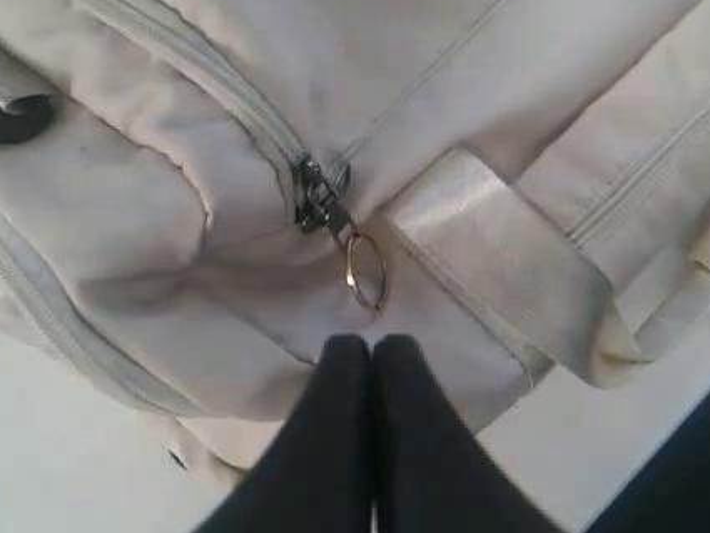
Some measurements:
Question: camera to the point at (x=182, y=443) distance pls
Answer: 37.1 cm

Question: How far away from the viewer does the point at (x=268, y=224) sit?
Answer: 27.0 cm

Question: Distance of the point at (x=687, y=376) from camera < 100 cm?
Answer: yes

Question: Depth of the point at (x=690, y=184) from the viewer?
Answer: 35.7 cm

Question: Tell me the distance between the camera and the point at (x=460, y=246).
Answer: 29.9 cm

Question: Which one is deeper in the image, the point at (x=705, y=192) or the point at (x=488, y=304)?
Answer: the point at (x=705, y=192)

